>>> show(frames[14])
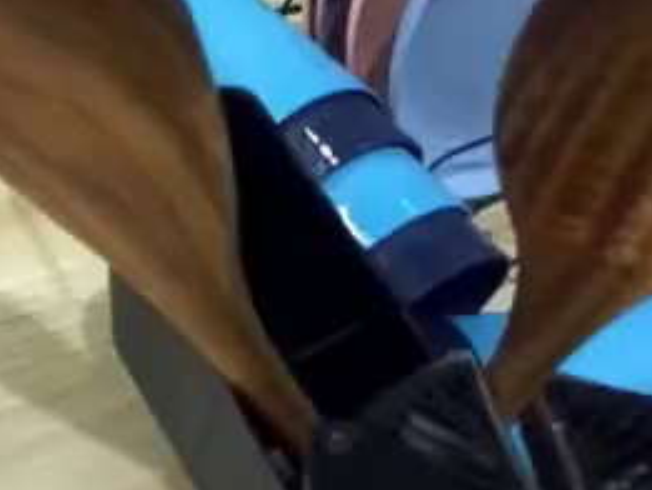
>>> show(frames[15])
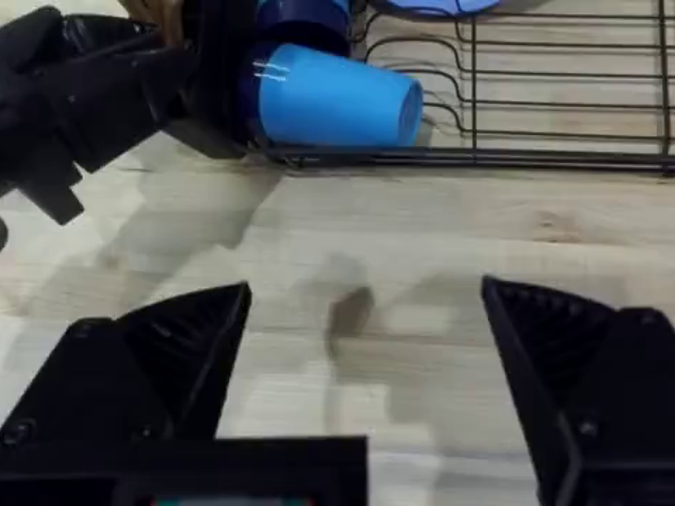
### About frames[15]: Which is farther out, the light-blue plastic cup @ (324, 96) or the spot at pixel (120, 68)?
the light-blue plastic cup @ (324, 96)

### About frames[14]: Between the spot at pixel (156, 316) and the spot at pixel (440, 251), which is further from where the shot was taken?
the spot at pixel (440, 251)

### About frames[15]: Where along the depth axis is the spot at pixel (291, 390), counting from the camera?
0.431 metres

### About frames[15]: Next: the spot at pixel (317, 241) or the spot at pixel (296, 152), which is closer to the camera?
the spot at pixel (296, 152)

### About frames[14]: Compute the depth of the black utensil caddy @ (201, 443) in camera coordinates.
0.266 metres

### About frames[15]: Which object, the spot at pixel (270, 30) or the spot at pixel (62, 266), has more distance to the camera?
the spot at pixel (62, 266)

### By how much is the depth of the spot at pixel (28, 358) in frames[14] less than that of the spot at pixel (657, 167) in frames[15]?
0.092 metres

